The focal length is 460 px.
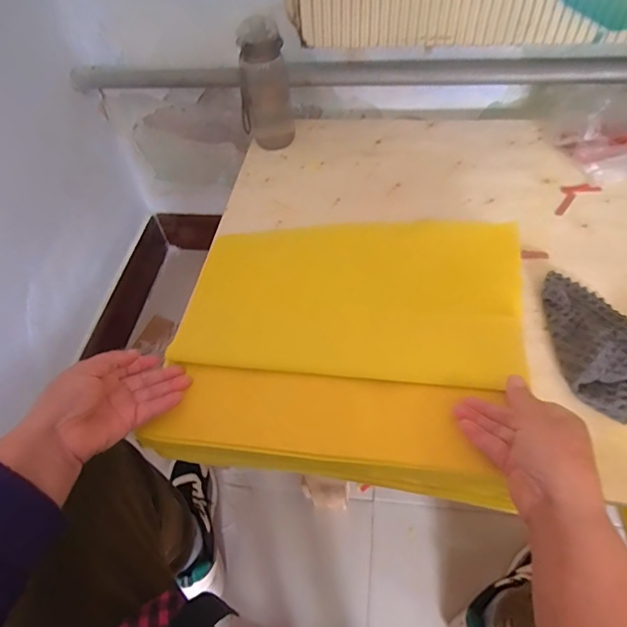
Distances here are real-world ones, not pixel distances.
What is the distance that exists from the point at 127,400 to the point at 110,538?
125mm

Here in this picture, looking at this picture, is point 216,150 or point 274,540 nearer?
point 274,540

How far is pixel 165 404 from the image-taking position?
0.445 metres

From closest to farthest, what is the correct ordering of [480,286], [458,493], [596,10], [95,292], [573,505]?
[573,505], [458,493], [480,286], [596,10], [95,292]

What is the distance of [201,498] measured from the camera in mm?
815

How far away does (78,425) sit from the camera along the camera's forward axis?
38.4 centimetres

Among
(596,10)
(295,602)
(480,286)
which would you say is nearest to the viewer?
(480,286)

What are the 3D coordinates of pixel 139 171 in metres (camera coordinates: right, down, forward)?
(-0.420, -0.343, 1.117)

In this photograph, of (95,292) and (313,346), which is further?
(95,292)

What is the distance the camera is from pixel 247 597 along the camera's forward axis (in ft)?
2.542

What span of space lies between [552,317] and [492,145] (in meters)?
0.370

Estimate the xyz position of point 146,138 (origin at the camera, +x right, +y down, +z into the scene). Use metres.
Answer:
(-0.380, -0.397, 1.050)

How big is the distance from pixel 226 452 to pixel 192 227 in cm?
91.3

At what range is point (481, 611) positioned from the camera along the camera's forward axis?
2.201ft

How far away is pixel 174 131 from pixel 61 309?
1.480 ft

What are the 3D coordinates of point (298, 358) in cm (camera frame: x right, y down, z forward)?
(-1.6, 4.7, 47.9)

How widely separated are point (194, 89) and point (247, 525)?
84.4 centimetres

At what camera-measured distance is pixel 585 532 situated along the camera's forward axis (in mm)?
287

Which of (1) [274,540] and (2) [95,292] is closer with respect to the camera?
(1) [274,540]

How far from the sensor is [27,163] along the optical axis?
0.727m

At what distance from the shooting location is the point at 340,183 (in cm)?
74.3

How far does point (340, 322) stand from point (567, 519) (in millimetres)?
263

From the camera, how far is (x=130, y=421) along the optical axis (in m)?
0.435
